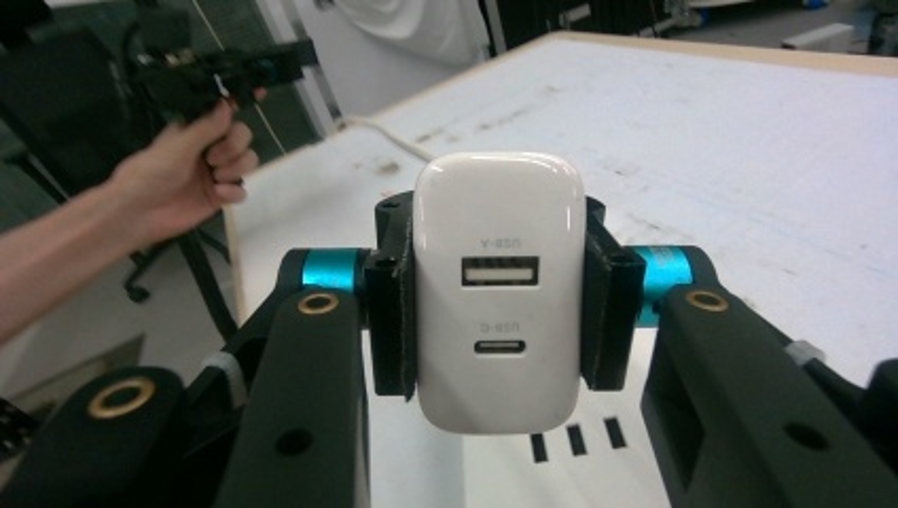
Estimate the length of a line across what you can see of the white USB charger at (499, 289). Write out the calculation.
Real span: about 5.7 cm
Opposite edges: (499, 153), (499, 432)
Apparent span = 432 - 153 = 279 px
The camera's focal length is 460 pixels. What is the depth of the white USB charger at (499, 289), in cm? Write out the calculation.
Depth = focal length * real span / apparent span = 460 * 5.7 / 279 = 9.4 cm
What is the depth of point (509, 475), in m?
0.163
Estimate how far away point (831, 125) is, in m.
0.318
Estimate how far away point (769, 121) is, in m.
0.345
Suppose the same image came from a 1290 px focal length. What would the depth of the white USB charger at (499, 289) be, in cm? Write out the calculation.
Depth = focal length * real span / apparent span = 1290 * 5.7 / 279 = 26.4 cm
